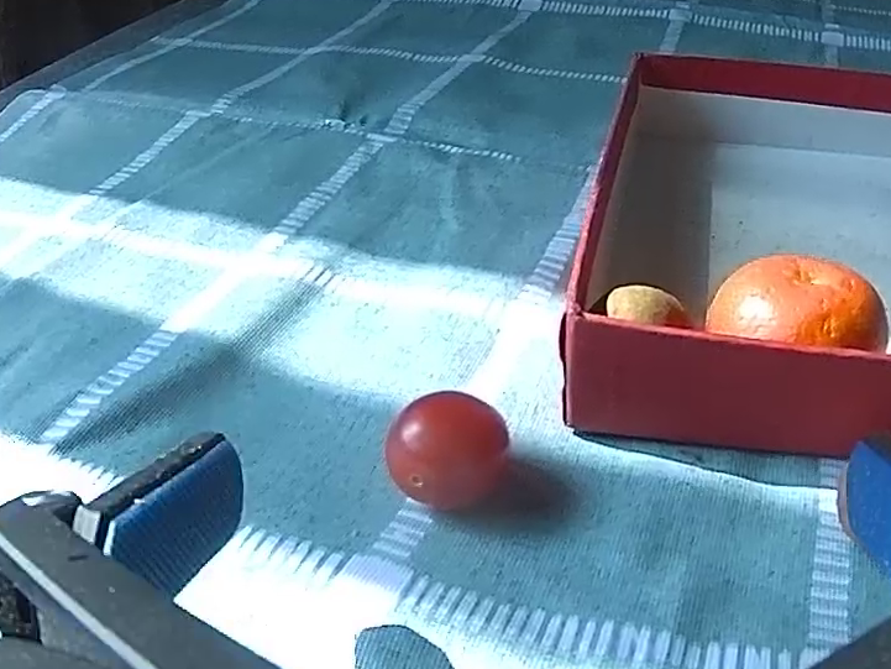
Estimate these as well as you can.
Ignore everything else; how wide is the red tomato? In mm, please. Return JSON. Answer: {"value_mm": 27}
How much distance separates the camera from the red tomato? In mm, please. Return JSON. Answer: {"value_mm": 184}
